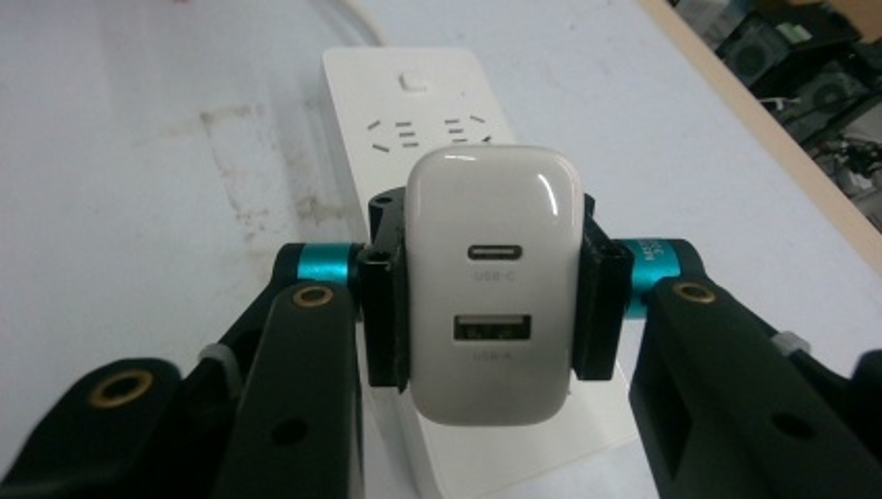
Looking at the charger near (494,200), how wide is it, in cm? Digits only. 3.4
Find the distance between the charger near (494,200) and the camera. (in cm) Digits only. 9.0
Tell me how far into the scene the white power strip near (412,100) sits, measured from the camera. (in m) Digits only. 0.226
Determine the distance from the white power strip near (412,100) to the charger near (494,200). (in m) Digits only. 0.152
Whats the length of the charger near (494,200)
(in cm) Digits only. 6.0
